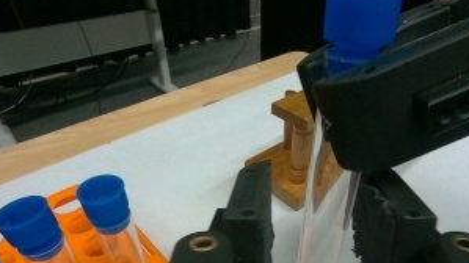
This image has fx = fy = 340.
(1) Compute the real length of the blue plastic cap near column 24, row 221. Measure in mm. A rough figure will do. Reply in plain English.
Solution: Around 20 millimetres long.
